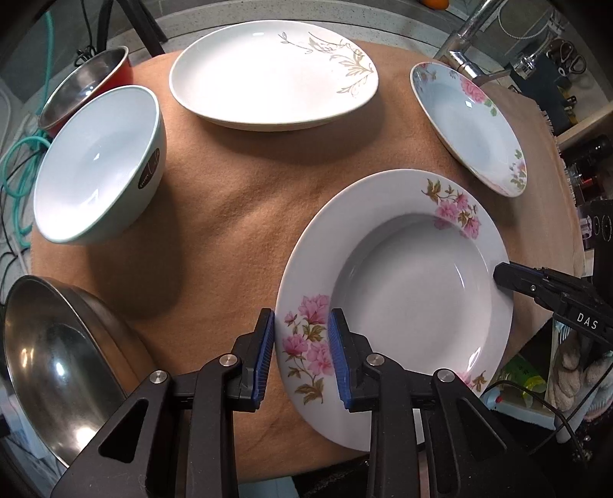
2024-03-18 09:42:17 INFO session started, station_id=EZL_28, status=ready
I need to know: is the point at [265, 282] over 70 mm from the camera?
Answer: yes
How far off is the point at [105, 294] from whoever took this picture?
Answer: 125 mm
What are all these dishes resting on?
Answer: They are on a brown, slightly wrinkled covering spread over a surface.
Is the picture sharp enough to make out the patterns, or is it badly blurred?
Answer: Sharp enough to see the patterns
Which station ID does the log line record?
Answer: EZL_28
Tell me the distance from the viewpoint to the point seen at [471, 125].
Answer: 199 mm
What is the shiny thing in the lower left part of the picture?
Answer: A metal bowl
